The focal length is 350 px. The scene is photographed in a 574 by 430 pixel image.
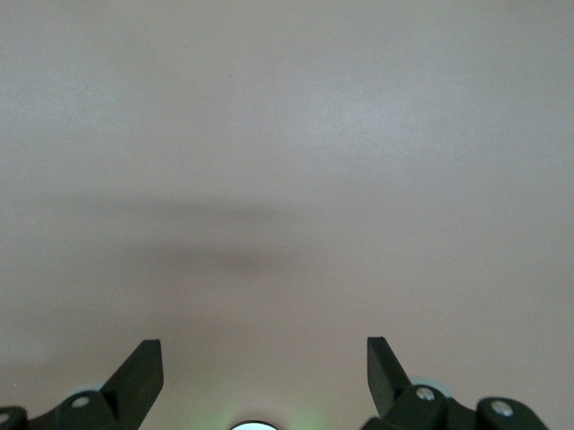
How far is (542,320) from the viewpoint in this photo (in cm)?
63.9

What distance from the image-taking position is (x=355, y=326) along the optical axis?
661 mm

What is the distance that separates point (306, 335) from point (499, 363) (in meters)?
0.37

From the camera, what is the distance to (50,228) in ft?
2.16

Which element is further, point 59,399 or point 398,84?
point 59,399

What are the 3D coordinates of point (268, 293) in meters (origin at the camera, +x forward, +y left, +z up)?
(0.659, 0.034, -0.149)

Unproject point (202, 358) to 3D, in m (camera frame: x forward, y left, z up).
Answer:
(0.689, 0.168, -0.286)

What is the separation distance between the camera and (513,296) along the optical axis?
0.64m

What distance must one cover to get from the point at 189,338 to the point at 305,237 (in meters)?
0.31

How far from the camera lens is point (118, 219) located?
0.65m

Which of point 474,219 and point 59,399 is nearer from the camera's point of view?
point 474,219

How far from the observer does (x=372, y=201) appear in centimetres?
62.0

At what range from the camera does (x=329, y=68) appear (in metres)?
0.59

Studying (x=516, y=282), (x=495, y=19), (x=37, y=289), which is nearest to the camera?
(x=495, y=19)

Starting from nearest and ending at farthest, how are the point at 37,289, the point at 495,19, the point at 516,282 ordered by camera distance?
the point at 495,19 → the point at 516,282 → the point at 37,289

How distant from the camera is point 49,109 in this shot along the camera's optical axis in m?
0.62

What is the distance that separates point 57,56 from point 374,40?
54.7 cm

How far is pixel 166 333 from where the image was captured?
2.243 feet

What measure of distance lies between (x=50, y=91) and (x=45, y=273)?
1.123ft

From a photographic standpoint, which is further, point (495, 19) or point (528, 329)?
point (528, 329)

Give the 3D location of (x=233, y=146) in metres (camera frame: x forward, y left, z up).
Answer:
(0.616, 0.094, 0.121)

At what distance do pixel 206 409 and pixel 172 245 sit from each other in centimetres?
35.2

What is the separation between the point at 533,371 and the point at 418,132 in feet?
1.67
